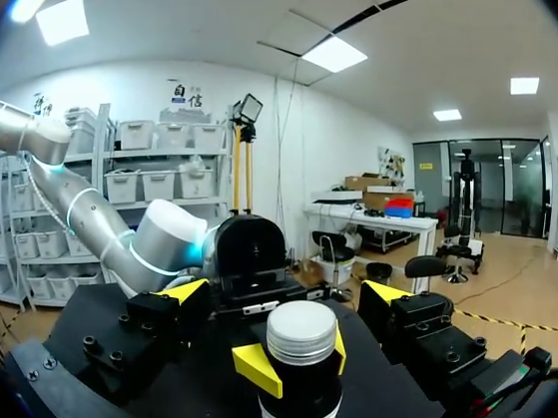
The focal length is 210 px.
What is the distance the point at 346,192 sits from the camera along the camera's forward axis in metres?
2.12

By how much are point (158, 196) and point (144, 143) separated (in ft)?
1.49

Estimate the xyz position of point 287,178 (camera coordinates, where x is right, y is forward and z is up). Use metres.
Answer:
(0.109, 2.569, 0.381)

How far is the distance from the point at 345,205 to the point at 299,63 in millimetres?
1770

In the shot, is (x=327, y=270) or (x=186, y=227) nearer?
(x=186, y=227)

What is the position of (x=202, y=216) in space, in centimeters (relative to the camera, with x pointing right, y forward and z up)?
(-78.9, 206.0, -7.9)

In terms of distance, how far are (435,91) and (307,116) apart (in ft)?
6.69

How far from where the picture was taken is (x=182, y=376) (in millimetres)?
219

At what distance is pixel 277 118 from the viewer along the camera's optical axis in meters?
2.43

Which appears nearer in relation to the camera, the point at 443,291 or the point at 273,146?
the point at 443,291

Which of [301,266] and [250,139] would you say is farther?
[301,266]

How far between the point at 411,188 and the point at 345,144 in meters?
2.56

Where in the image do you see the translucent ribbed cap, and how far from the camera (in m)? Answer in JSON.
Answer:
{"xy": [302, 336], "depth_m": 0.092}

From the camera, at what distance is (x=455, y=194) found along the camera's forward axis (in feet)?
6.63

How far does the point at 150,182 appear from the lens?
1.38 meters

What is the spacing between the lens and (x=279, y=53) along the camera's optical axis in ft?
6.18

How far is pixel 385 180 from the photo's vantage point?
3.00 m

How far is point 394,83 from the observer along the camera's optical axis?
7.325 feet
